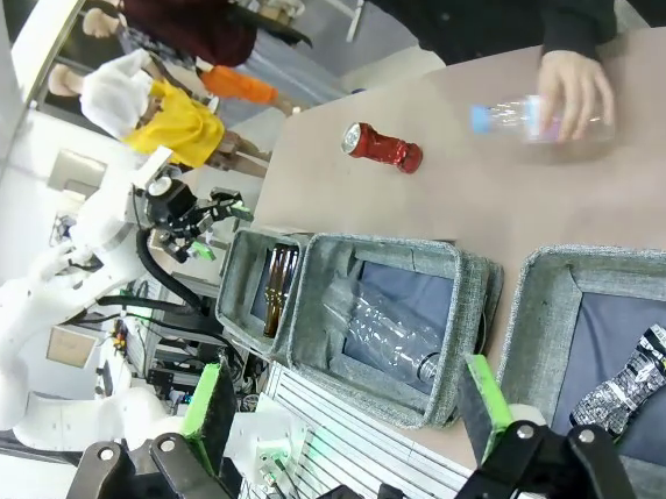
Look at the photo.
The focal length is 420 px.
Which is the far one, pixel (352,225) or pixel (597,98)?
pixel (352,225)
Can you tell how far pixel (254,296) is from the camera?
about 38.3 in
How far away from the viewer does pixel (546,252) sit?
about 14.8 in
Is pixel (363,49) farther from the camera than pixel (121,262), or is it the other way around?
pixel (363,49)
From where this photo was taken, how far away is pixel (37,43)?
about 164.5 in
